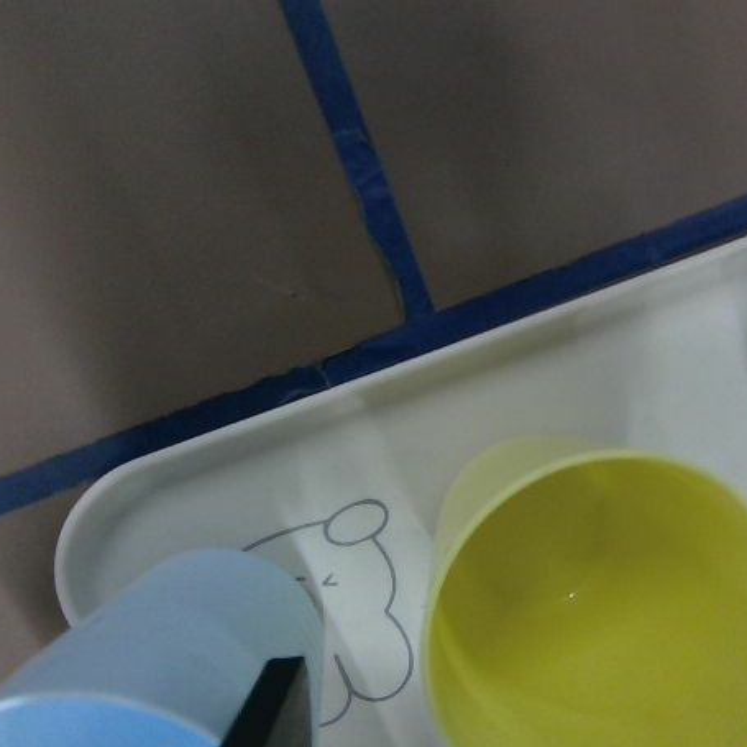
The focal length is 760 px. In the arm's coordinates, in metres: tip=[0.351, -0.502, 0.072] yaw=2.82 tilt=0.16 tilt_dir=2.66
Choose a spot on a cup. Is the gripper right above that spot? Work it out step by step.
Cup: at (609, 614)
Where the gripper would land: (488, 565)
Gap right in the image ≈ 0.032 m
Gap up in the image ≈ -0.010 m
Image right, in the arm's axes = (cos(yaw), sin(yaw)) = (cos(2.82), sin(2.82)) = (-0.949, 0.316)
Image up, in the arm's axes = (-sin(yaw), cos(yaw)) = (-0.316, -0.949)
Move = gap right × image right + gap up × image up = 0.032 × (-0.949, 0.316) + (-0.010) × (-0.316, -0.949) = (-0.027, 0.020) m
Goal = tip + move = (0.351, -0.502) + (-0.027, 0.020) = (0.324, -0.482) m
Distance to move = √((-0.027)² + 0.020²) = 0.034 m
Lined up (within 0.02 m)? 0.034 ≥ 0.02, so no
